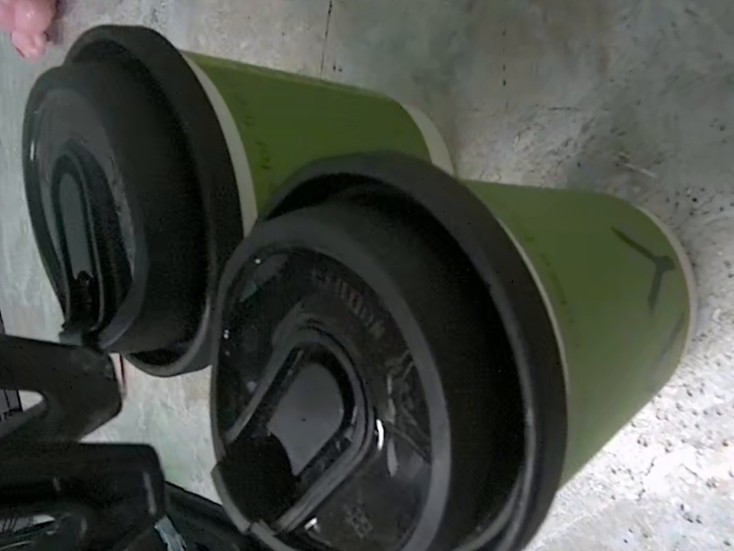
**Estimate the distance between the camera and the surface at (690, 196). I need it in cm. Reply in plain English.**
The surface at (690, 196) sits about 19.4 cm away.

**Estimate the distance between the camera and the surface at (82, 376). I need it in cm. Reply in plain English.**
The surface at (82, 376) sits about 15.5 cm away.

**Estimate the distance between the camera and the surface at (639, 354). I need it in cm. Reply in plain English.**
The surface at (639, 354) sits about 15.8 cm away.

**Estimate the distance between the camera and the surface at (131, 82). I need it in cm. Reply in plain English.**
The surface at (131, 82) sits about 18.7 cm away.

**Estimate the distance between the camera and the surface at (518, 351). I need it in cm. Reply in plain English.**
The surface at (518, 351) sits about 11.2 cm away.

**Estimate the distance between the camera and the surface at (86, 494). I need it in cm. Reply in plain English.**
The surface at (86, 494) sits about 12.6 cm away.

